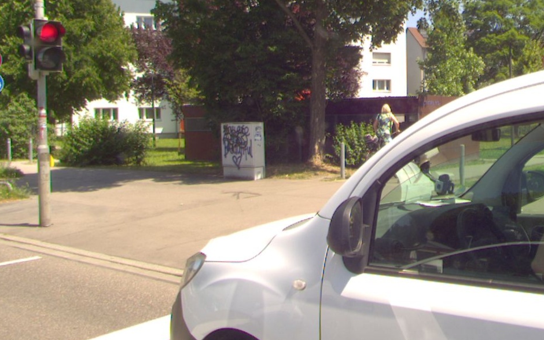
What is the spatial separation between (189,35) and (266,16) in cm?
326

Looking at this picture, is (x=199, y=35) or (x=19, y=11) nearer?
(x=199, y=35)

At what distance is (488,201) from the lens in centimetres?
315

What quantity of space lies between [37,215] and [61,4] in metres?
22.7

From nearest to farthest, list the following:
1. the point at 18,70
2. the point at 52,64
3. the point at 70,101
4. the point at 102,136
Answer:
1. the point at 52,64
2. the point at 102,136
3. the point at 18,70
4. the point at 70,101

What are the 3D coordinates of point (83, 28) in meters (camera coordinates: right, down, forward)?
(-9.73, -7.27, 32.17)

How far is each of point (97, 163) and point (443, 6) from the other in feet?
42.2

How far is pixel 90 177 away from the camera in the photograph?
54.1ft

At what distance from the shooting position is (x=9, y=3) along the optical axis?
32708 millimetres

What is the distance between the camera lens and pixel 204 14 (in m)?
16.5

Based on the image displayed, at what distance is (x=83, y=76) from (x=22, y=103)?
3141mm

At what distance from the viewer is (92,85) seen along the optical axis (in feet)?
101

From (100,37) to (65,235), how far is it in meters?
25.3

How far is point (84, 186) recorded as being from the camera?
14344 mm

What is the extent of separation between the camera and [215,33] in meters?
17.2

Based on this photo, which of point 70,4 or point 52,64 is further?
point 70,4

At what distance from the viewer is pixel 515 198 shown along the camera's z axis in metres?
3.13

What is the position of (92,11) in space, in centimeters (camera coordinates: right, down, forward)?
(-915, -805, 3164)

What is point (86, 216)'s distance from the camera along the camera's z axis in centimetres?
1005

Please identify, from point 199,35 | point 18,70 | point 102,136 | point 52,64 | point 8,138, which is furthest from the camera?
point 18,70

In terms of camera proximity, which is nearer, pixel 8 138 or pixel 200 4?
pixel 200 4

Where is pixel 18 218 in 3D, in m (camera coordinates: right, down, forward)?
(-4.06, 0.73, 10.46)

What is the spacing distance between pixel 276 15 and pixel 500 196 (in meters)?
13.5
